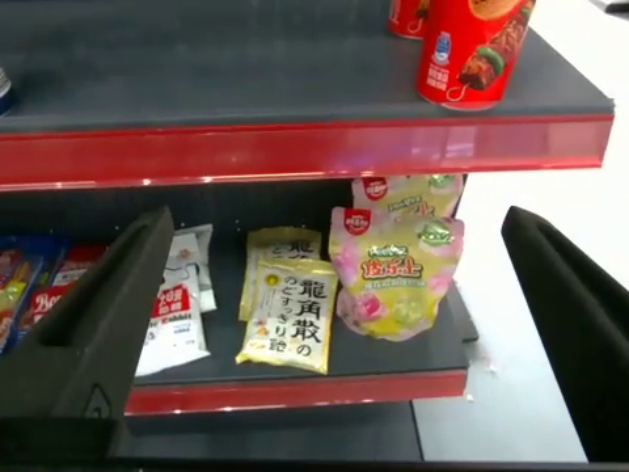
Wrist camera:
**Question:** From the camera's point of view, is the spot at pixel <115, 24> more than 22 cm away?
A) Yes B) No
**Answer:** A)

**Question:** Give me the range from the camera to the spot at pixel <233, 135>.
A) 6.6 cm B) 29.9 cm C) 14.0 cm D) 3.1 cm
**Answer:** B)

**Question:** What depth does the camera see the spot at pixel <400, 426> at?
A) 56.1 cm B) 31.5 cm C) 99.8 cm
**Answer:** C)

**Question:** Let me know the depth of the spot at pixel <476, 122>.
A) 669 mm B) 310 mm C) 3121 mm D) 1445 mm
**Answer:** B)

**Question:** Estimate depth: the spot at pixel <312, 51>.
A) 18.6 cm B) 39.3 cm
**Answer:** B)

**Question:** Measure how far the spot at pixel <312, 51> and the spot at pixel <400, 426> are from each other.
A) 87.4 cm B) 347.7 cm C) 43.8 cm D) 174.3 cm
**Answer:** A)

